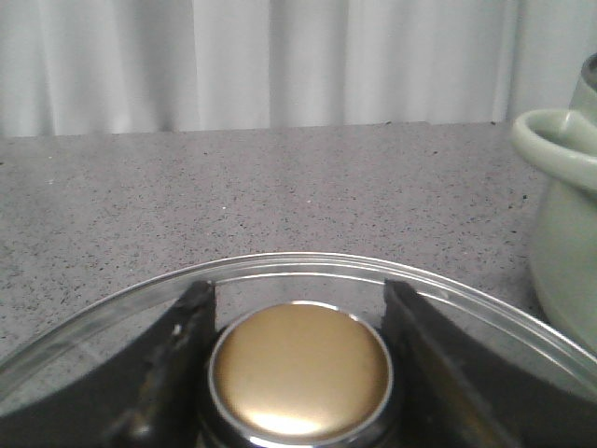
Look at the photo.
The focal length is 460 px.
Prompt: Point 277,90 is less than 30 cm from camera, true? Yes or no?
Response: No.

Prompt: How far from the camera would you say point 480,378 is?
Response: 8.3 cm.

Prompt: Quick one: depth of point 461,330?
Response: 9.7 cm.

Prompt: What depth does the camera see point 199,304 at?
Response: 10.2 cm.

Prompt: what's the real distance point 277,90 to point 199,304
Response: 48.9 cm.

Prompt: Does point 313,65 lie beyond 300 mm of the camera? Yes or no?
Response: Yes.

